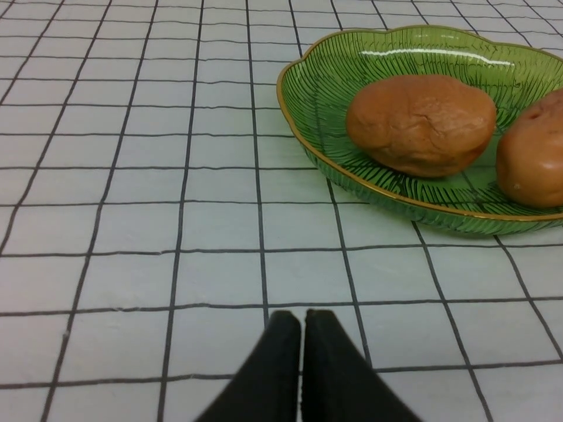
what is distance between the green plate seen at 313,99 and the desk seen at 90,234
Answer:
Approximately 0.200 meters
what is distance between the surface at 169,21 and the surface at 24,383
Answer:
Approximately 0.407 meters
what is distance between the surface at 226,123 and the surface at 16,335
Answer:
Approximately 0.212 meters
what is distance between the surface at 556,174 and the surface at 375,138
Answer:
Approximately 0.107 meters
